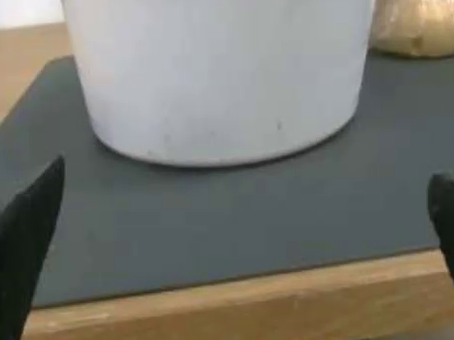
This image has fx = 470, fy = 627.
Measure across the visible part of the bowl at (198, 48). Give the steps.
Physical size ≈ 17.7 cm
Edges: (73, 58), (368, 36)
Size in pixels = √((368 - 73)² + (58 - 36)²) = 296 px
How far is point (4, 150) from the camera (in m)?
0.326
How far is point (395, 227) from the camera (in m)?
0.218
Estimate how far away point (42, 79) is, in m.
0.474
